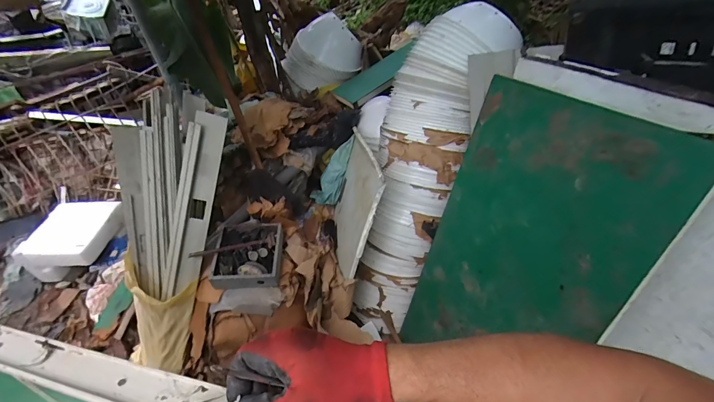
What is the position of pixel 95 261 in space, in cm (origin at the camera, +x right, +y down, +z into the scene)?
(-165.1, 38.1, 220.1)

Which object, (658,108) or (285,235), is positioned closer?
(658,108)

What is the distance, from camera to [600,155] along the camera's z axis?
0.79 meters

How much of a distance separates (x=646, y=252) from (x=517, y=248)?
313 millimetres

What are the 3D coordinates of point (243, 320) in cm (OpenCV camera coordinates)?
(-42.1, 44.6, 129.7)

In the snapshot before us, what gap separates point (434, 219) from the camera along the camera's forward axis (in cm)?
136.6

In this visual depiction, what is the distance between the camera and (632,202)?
74.3 centimetres

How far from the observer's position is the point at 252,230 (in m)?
1.44

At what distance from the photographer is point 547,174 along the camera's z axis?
0.88m

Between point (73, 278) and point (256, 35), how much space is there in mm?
1892

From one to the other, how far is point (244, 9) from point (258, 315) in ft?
4.52

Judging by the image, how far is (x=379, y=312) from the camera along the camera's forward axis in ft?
5.03

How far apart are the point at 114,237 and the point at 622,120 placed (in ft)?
8.77

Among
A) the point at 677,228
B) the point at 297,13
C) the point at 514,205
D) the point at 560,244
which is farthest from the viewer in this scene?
the point at 297,13

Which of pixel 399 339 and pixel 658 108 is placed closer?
pixel 658 108

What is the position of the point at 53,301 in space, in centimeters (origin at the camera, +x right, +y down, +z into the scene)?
(-185.8, 61.3, 213.4)

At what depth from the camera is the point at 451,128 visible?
4.204ft

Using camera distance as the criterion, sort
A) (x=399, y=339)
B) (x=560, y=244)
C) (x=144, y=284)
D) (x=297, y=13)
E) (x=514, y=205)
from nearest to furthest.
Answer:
(x=560, y=244) < (x=514, y=205) < (x=144, y=284) < (x=399, y=339) < (x=297, y=13)

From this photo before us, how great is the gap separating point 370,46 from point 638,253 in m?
1.58

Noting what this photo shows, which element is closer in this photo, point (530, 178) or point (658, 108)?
point (658, 108)

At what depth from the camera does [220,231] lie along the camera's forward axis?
1.45 metres

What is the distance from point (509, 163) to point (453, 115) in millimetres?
362

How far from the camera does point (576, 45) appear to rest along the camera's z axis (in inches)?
36.17
